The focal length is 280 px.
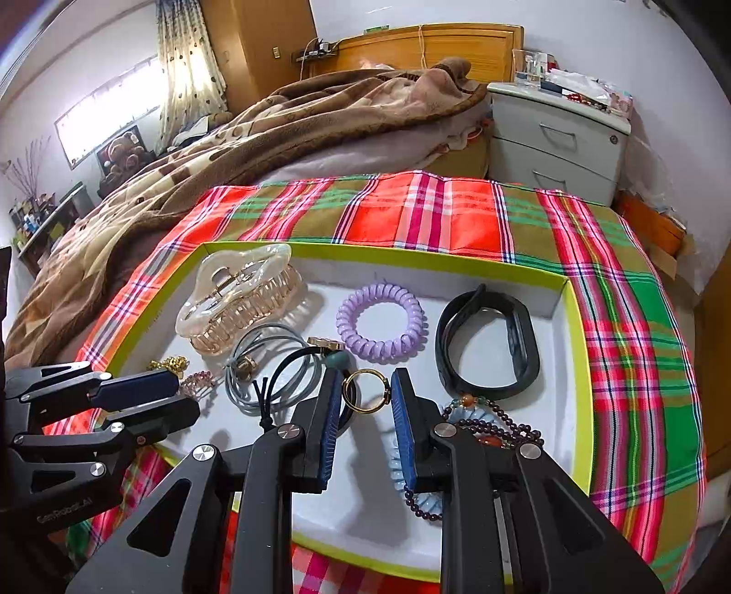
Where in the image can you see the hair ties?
(274, 366)

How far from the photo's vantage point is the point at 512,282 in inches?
5.66

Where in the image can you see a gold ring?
(368,393)

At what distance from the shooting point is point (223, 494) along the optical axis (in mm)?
61

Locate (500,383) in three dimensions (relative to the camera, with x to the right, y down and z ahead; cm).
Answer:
(7.1, 4.0, 13.0)

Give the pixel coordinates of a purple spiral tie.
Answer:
(382, 320)

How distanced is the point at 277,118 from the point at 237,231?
794 mm

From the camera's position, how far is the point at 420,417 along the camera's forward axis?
0.281 ft

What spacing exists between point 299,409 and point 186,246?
0.283 metres

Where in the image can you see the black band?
[484, 347]

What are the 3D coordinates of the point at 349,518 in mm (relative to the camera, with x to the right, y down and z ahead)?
(-6, 93, 98)

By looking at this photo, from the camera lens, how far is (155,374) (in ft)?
0.425

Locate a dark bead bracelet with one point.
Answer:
[492, 429]

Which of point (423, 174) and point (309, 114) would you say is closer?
point (423, 174)

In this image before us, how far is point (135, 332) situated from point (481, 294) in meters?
0.239

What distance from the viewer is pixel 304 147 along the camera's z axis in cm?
45.3

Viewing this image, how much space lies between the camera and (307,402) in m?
0.095

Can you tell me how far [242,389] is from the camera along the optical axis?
0.146m

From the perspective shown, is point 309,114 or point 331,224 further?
point 309,114

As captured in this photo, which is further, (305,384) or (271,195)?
(271,195)

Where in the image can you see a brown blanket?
[274, 124]

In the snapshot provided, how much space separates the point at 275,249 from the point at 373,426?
0.123m

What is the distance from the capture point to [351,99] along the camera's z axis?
2.651 feet
